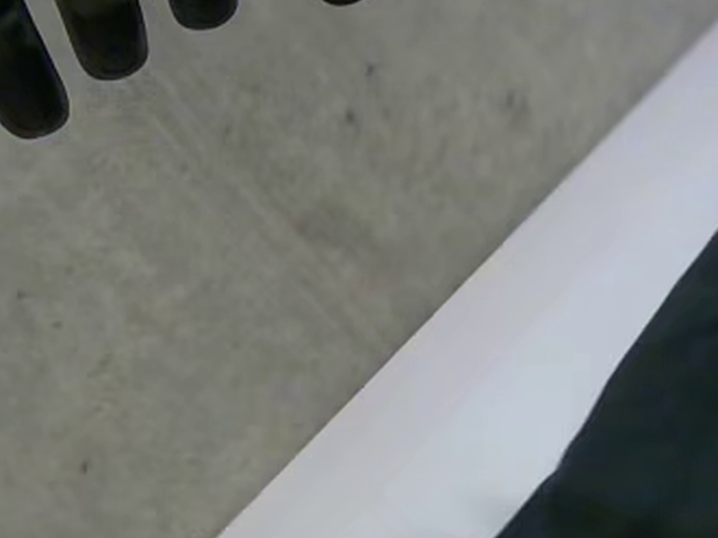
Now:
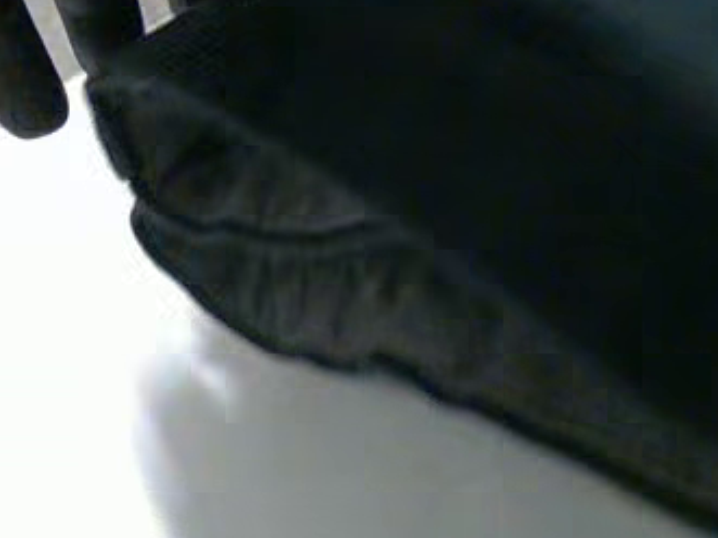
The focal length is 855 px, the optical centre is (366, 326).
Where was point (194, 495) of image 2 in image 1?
out of view
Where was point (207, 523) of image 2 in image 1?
out of view
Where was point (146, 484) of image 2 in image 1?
out of view
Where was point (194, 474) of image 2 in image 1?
out of view
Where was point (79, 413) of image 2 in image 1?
out of view
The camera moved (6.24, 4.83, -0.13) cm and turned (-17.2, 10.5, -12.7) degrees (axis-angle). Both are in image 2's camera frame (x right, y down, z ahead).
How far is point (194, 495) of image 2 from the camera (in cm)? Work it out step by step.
Match in image 1: out of view, so can't triangulate
Depth ≈ 18.1 cm
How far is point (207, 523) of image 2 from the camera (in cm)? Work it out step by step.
Match in image 1: out of view, so can't triangulate
Depth ≈ 17.3 cm
